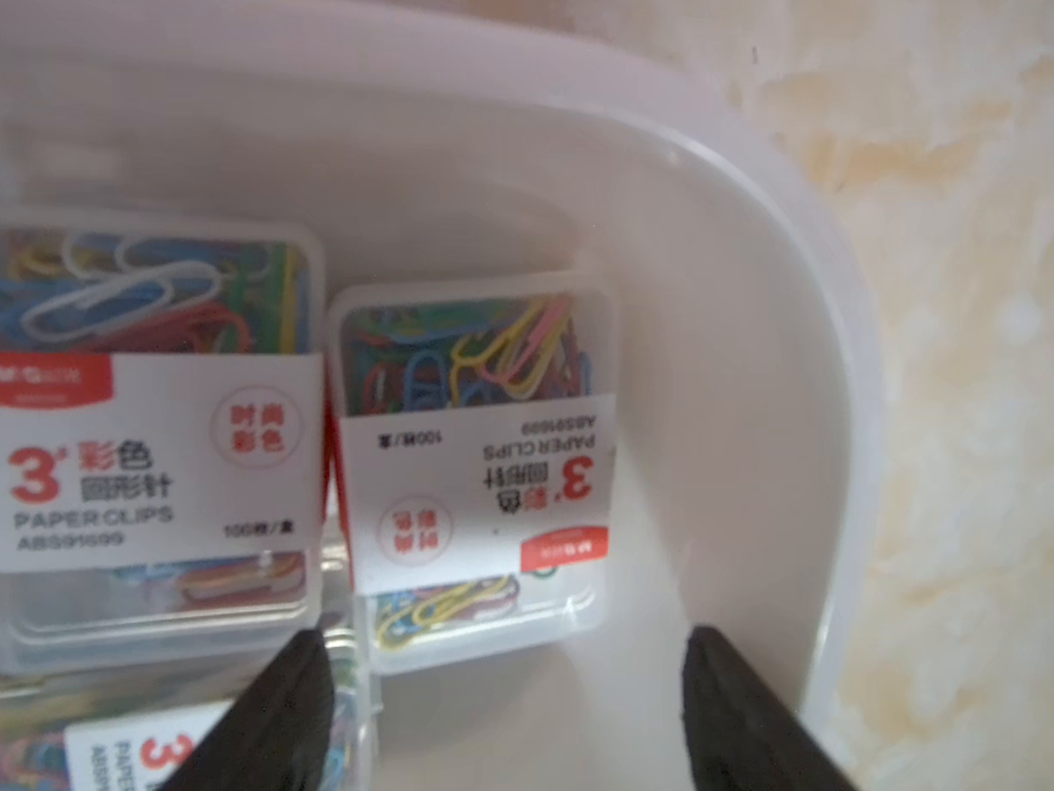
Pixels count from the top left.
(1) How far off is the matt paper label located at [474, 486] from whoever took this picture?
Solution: 103 mm
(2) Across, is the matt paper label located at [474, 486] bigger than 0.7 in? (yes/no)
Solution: yes
